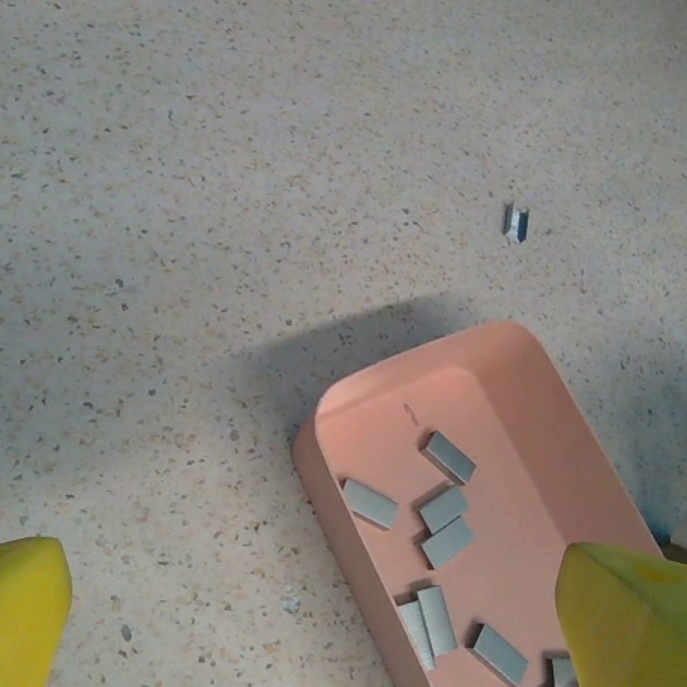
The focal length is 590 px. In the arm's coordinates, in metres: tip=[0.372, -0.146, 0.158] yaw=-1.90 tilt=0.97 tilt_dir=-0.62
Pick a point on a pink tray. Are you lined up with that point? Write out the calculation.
Pink tray: pixel (528, 407)
Where the gripper would land if lowered vertically: (161, 604)
Error right in the picture ≈ 0.166 m
Error up in the picture ≈ 0.093 m
Picture right, in the arm's axes = (cos(yaw), sin(yaw)) = (cos(-1.90), sin(-1.90)) = (-0.323, -0.946)
Picture up, in the arm's axes = (-sin(yaw), cos(yaw)) = (0.946, -0.323)
Move = error right · picture right + error up · picture up = 0.166 · (-0.323, -0.946) + 0.093 · (0.946, -0.323) = (0.034, -0.187) m
New position = tip + move = (0.372, -0.146) + (0.034, -0.187) = (0.406, -0.333) m
Distance to move = √(0.034² + (-0.187)²) = 0.190 m
Lined up (within 0.02 m)? 0.190 ≥ 0.02, so no
